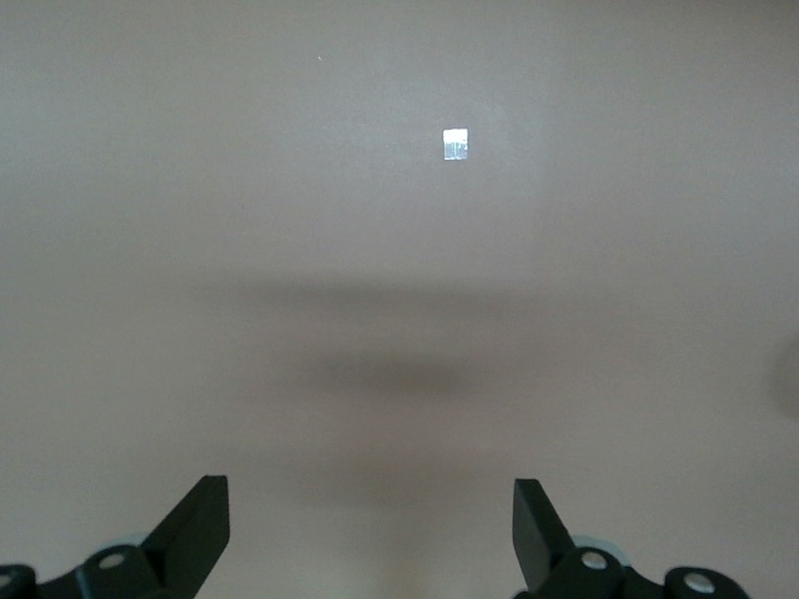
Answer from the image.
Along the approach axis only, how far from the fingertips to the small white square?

Approx. 36.0 centimetres.

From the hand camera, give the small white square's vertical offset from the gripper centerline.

19.9 centimetres up.

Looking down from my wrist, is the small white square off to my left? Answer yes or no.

no

